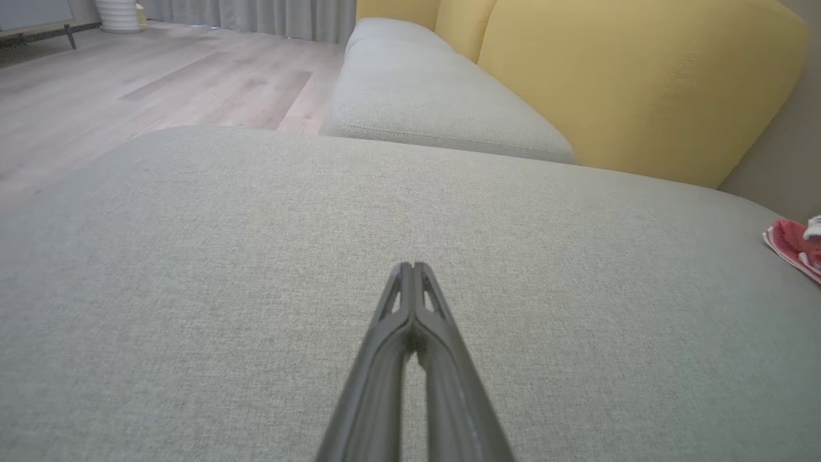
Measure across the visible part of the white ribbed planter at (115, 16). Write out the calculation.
Actual span ≈ 25.7 cm
Edge pixels: (101, 16), (137, 16)
Span in the image = 137 - 101 = 36 px
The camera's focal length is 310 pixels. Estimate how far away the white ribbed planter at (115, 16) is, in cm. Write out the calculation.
Depth = focal length * actual span / span in the image = 310 * 25.7 / 36 = 221.3 cm
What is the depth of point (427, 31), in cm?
202.6
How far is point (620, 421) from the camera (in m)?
0.180
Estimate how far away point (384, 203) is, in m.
0.300
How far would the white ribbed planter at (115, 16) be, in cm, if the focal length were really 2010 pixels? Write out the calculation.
Depth = focal length * actual span / span in the image = 2010 * 25.7 / 36 = 1434.9 cm
